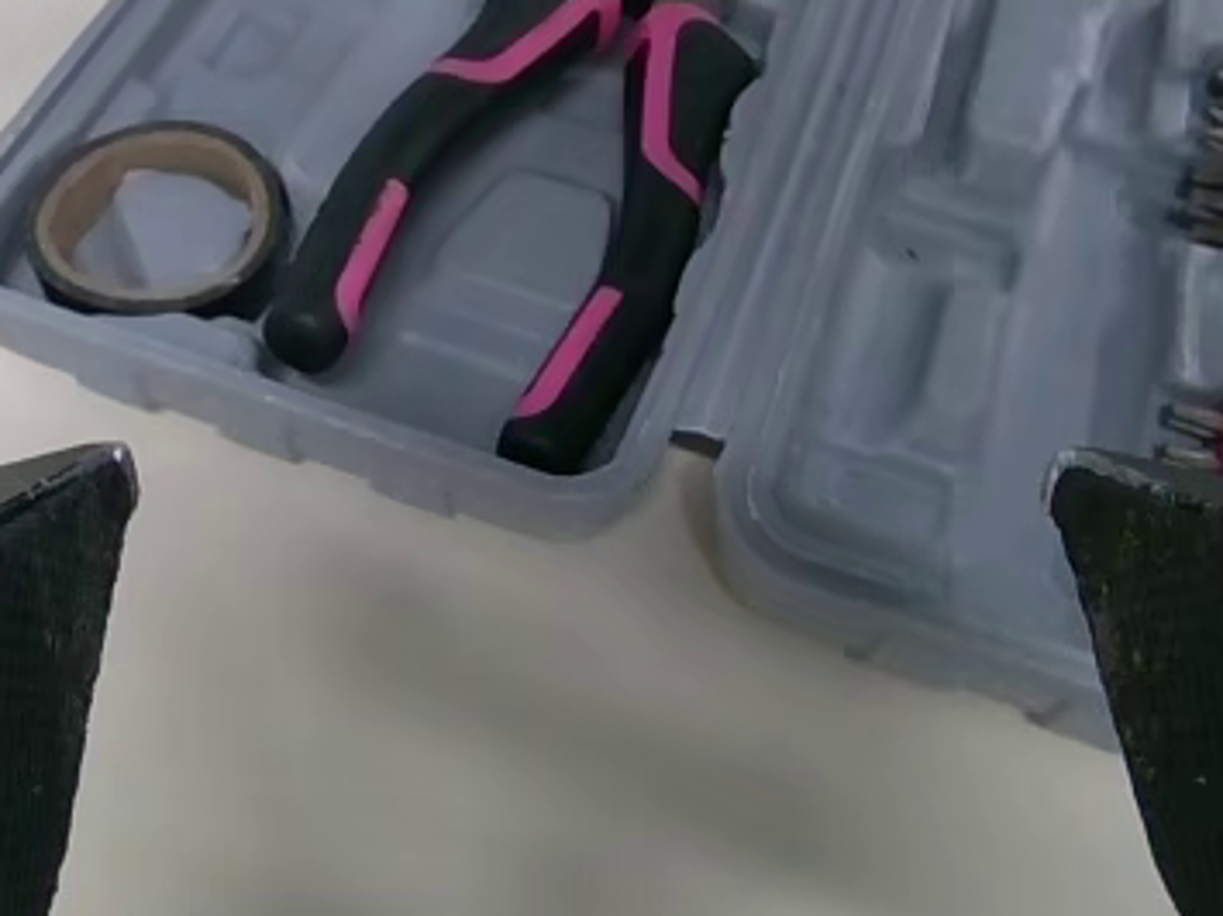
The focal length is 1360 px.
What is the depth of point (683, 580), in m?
0.198
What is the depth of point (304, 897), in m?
0.175
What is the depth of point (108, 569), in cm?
9.7
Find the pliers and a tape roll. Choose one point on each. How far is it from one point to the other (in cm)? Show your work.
Pliers: pixel (552, 12), depth ≈ 24.1 cm
Tape roll: pixel (177, 149), depth ≈ 23.4 cm
Offset in the image plane ≈ 7.0 cm
Depth offset = 24.1 − 23.4 = 0.7 cm
Total distance = √(offset in the image plane² + depth offset²) = √(7.0² + 0.7²) = 7.0 cm
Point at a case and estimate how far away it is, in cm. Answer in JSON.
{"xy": [945, 280], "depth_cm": 22.3}
